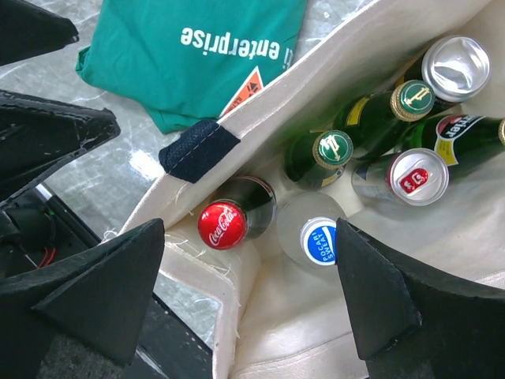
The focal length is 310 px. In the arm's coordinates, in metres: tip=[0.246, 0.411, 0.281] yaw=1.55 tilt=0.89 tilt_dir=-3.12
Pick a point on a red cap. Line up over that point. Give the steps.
Red cap: at (222, 223)
Where the gripper would land: (258, 214)
Error right in the picture: about -0.016 m
Error up in the picture: about 0.000 m
Picture right, in the arm's axes = (cos(yaw), sin(yaw)) = (cos(1.55), sin(1.55)) = (0.021, 1.000)
Picture up, in the arm's axes = (-sin(yaw), cos(yaw)) = (-1.000, 0.021)
Move = error right * picture right + error up * picture up = -0.016 * (0.021, 1.000) + 0.000 * (-1.000, 0.021) = (0.000, -0.016) m
New position = tip + move = (0.246, 0.411) + (0.000, -0.016) = (0.246, 0.395) m
Length of the move = sqrt(0.000^2 + (-0.016)^2) = 0.016 m
Lined up to begin with (within 0.02 m)? 0.016 < 0.02, so yes
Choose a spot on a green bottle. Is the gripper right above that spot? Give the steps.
Green bottle: at (375, 120)
Where the gripper would land: (258, 214)
Error right in the picture: about 0.099 m
Error up in the picture: about 0.079 m
Picture right, in the arm's axes = (cos(yaw), sin(yaw)) = (cos(1.55), sin(1.55)) = (0.021, 1.000)
Picture up, in the arm's axes = (-sin(yaw), cos(yaw)) = (-1.000, 0.021)
Move = error right * picture right + error up * picture up = 0.099 * (0.021, 1.000) + 0.079 * (-1.000, 0.021) = (-0.077, 0.101) m
New position = tip + move = (0.246, 0.411) + (-0.077, 0.101) = (0.169, 0.512) m
Length of the move = sqrt((-0.077)^2 + 0.101^2) = 0.127 m
Lined up (within 0.02 m)? 0.127 >= 0.02, so no
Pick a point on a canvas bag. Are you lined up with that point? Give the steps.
Canvas bag: at (285, 309)
Where the gripper would land: (258, 214)
Error right in the picture: about 0.020 m
Error up in the picture: about -0.078 m
Picture right, in the arm's axes = (cos(yaw), sin(yaw)) = (cos(1.55), sin(1.55)) = (0.021, 1.000)
Picture up, in the arm's axes = (-sin(yaw), cos(yaw)) = (-1.000, 0.021)
Move = error right * picture right + error up * picture up = 0.020 * (0.021, 1.000) + (-0.078) * (-1.000, 0.021) = (0.078, 0.018) m
New position = tip + move = (0.246, 0.411) + (0.078, 0.018) = (0.324, 0.429) m
Length of the move = sqrt(0.078^2 + 0.018^2) = 0.080 m
Lined up (within 0.02 m)? 0.080 >= 0.02, so no
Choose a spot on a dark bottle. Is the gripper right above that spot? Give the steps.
Dark bottle: at (467, 140)
Where the gripper would land: (258, 214)
Error right in the picture: about 0.180 m
Error up in the picture: about 0.062 m
Picture right, in the arm's axes = (cos(yaw), sin(yaw)) = (cos(1.55), sin(1.55)) = (0.021, 1.000)
Picture up, in the arm's axes = (-sin(yaw), cos(yaw)) = (-1.000, 0.021)
Move = error right * picture right + error up * picture up = 0.180 * (0.021, 1.000) + 0.062 * (-1.000, 0.021) = (-0.058, 0.181) m
New position = tip + move = (0.246, 0.411) + (-0.058, 0.181) = (0.188, 0.592) m
Length of the move = sqrt((-0.058)^2 + 0.181^2) = 0.190 m
Lined up (within 0.02 m)? 0.190 >= 0.02, so no
